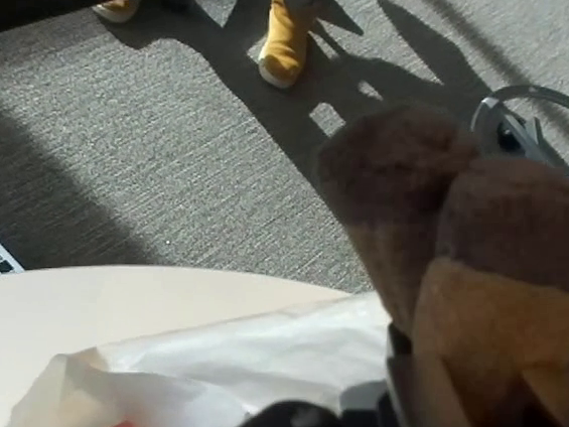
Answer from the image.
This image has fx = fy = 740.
**Question:** Range to the dark-tipped limb at [516, 240]?
**Answer:** 5 inches

**Question:** Tell me how much more distant the spot at [440, 24] is than the spot at [499, 382].
**Answer:** 73 inches

**Question:** Would you say the spot at [525, 323] sits under 6.8 inches away from the camera? (yes/no)
**Answer:** yes

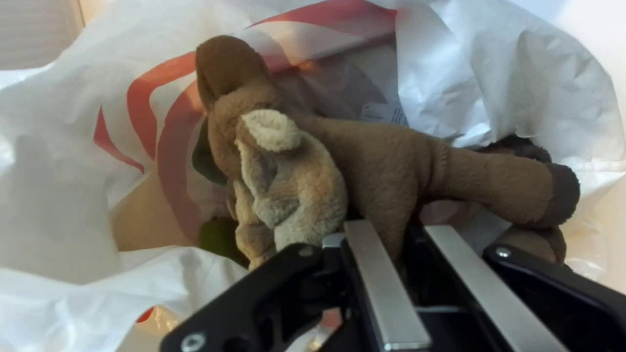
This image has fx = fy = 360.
**Question:** Range to the brown toy at [371, 157]?
**Answer:** 5 inches

**Question:** Would you say the spot at [450, 190] sits under 9 inches away from the camera? (yes/no)
**Answer:** yes

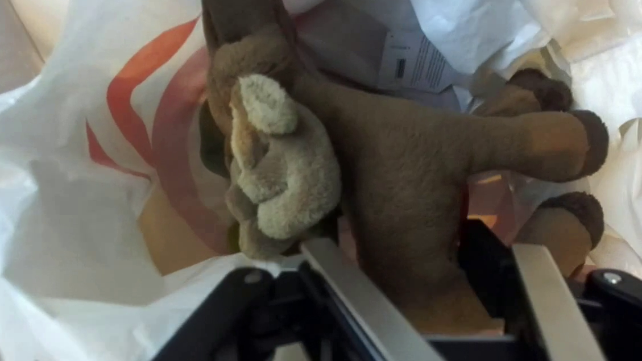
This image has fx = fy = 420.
**Question:** Range to the spot at [397, 3]?
**Answer:** 9 inches

**Question:** Would you say the white label at [413, 61] sits under 20 inches away from the camera? (yes/no)
**Answer:** yes

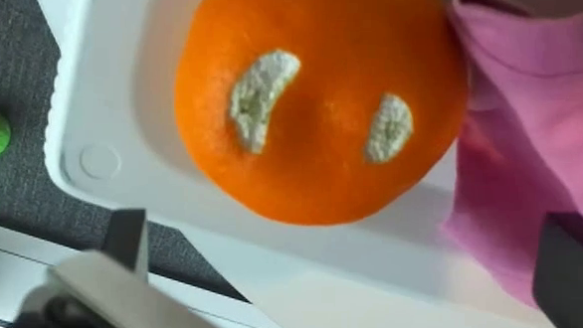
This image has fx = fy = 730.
**Question:** Range to the spot at [5, 210]?
**Answer:** 51 inches

**Question:** Would you say the spot at [336, 197] sits under 5 inches away from the camera? (yes/no)
**Answer:** no

